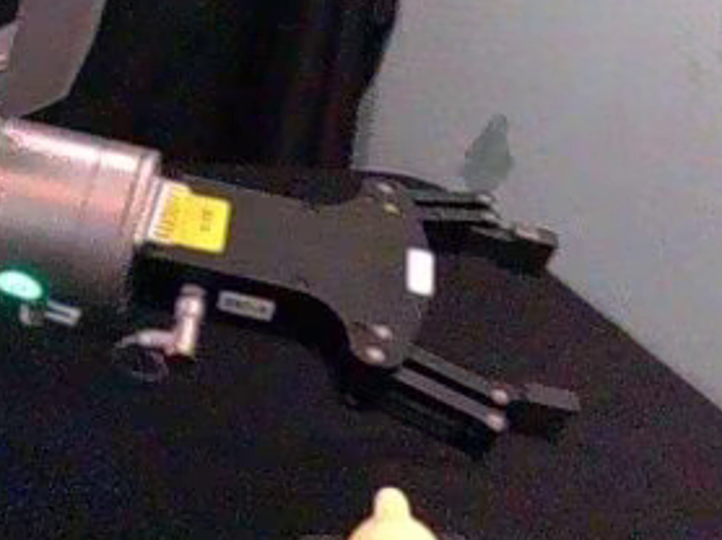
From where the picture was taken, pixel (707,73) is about 599 millimetres away.
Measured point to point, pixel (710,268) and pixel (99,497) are 374 millimetres apart.
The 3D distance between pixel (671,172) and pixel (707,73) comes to 64 millimetres.
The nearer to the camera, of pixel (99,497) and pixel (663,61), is pixel (99,497).
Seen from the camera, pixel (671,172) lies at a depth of 629 millimetres.
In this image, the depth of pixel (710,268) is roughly 602 millimetres.
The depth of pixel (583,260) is 706 millimetres.
